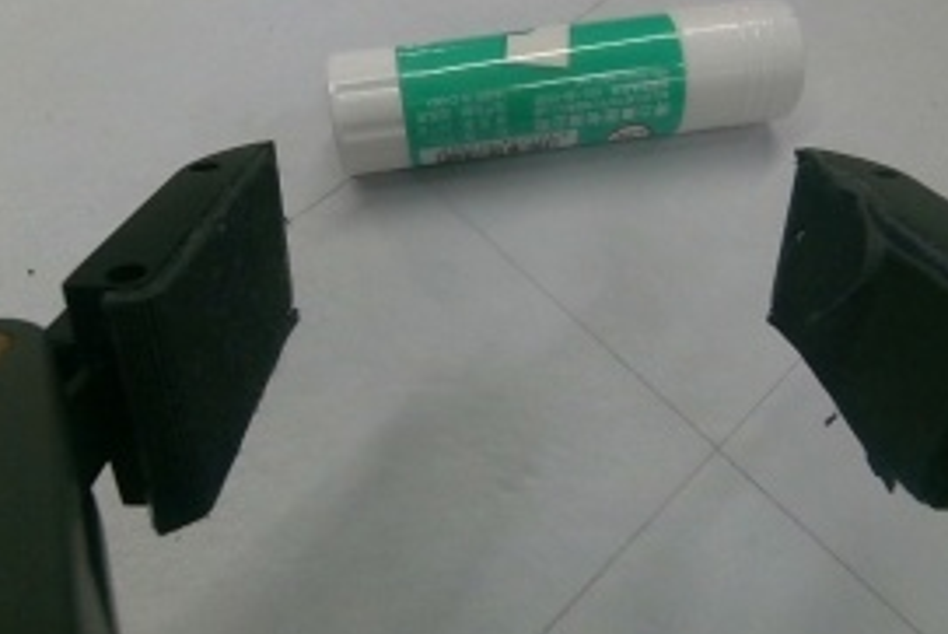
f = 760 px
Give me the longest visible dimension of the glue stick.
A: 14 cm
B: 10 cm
B

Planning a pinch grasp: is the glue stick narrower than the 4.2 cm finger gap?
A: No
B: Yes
B

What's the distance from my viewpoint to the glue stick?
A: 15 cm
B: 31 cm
A

